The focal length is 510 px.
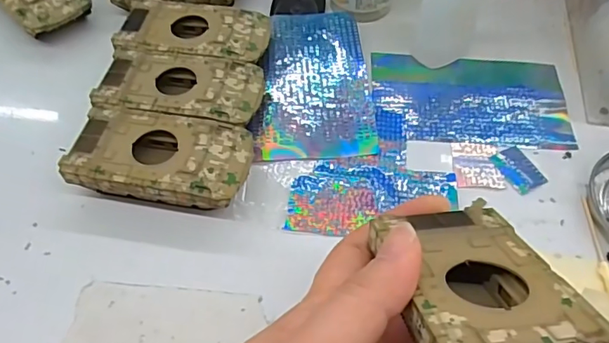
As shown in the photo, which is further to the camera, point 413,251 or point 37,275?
point 37,275

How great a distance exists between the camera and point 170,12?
34.6cm

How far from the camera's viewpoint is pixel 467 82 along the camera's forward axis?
33.7 centimetres

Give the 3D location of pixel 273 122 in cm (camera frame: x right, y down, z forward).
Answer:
(-1.9, -3.0, 31.4)

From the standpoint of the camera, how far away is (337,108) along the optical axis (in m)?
0.322

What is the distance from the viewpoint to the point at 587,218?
0.900ft

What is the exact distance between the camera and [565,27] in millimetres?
369

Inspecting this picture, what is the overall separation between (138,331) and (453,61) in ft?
0.844

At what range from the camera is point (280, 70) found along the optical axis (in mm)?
336

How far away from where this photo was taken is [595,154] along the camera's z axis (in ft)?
0.979

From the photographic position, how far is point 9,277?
26.1cm

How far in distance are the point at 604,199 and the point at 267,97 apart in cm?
20.4

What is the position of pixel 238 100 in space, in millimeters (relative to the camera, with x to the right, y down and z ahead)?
(-39, -42, 301)

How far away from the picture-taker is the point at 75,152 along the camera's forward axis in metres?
0.274

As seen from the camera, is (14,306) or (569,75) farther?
(569,75)

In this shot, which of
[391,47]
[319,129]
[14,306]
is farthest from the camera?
[391,47]

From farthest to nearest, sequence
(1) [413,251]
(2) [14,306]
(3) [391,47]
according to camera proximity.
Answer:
1. (3) [391,47]
2. (2) [14,306]
3. (1) [413,251]

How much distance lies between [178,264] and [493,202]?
0.173m

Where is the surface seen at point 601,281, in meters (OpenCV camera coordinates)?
(0.147, 0.054, 0.253)

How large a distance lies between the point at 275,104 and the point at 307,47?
5.3 centimetres

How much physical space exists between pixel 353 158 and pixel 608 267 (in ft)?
0.469

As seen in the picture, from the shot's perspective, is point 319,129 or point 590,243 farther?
point 319,129

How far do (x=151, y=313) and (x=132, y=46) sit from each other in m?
0.172
